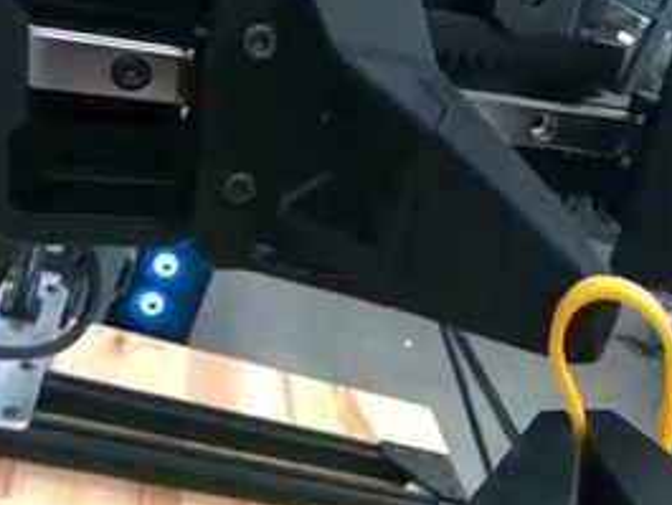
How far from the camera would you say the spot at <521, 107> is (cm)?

16.8 cm

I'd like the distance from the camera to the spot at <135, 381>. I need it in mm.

629 mm

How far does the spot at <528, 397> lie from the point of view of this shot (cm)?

306.4 cm

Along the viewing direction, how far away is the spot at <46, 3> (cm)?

14.4 cm

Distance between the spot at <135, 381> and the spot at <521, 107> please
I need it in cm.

50.9 cm

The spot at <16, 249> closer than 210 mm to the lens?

No

